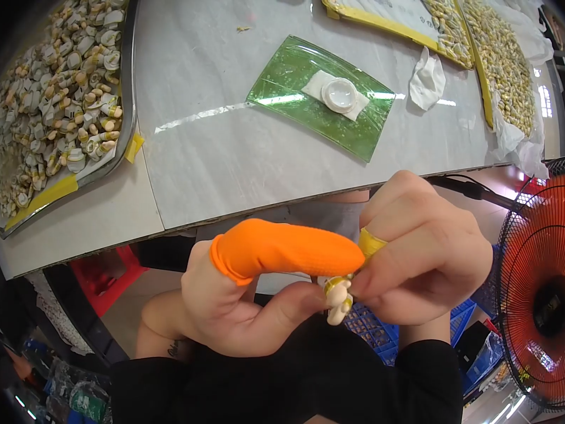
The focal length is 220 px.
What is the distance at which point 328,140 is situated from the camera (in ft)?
0.51

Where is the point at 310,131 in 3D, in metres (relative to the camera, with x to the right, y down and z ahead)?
(0.020, -0.060, 0.152)

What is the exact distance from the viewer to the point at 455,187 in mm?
509

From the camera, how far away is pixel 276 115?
0.15 meters

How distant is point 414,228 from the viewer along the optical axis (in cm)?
7.5

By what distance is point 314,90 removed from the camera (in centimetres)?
13.8

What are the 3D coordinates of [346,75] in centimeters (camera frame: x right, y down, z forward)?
(4.8, -10.7, 13.9)

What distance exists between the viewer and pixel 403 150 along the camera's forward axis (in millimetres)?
167

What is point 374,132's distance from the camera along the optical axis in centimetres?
15.5

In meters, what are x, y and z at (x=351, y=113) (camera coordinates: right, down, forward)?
(0.051, -0.075, 0.146)

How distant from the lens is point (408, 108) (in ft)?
0.51

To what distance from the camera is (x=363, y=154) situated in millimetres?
160
